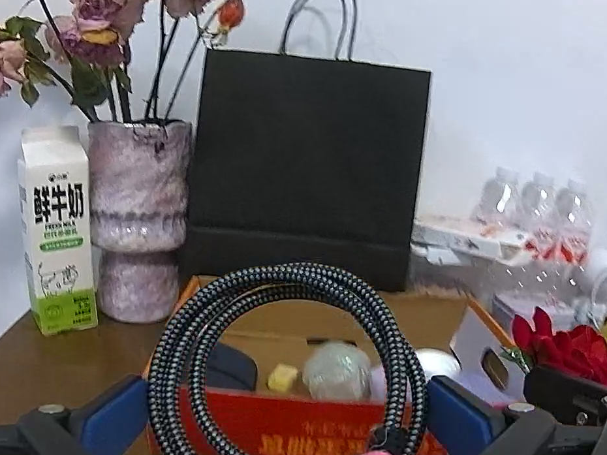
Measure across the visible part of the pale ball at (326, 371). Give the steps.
Real size ≈ 6.0 cm
Opposite edges: (302, 371), (371, 371)
Apparent size = 371 - 302 = 69 px
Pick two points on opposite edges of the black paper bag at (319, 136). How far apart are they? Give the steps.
Real size ≈ 24.9 cm
Opposite edges: (196, 121), (423, 149)
Apparent size = √((423 - 196)² + (149 - 121)²) = 229 px
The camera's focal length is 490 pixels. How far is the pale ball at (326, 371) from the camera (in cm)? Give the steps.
Depth = focal length × real size / apparent size = 490 × 6.0 / 69 = 42.6 cm
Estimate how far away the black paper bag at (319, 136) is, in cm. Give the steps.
Depth = focal length × real size / apparent size = 490 × 24.9 / 229 = 53.3 cm
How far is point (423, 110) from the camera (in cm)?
49.4
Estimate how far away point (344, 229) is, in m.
0.542
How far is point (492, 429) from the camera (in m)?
0.102
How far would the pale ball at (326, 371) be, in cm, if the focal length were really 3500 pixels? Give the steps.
Depth = focal length × real size / apparent size = 3500 × 6.0 / 69 = 304.3 cm
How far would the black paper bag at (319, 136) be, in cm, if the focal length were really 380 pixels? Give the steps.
Depth = focal length × real size / apparent size = 380 × 24.9 / 229 = 41.3 cm
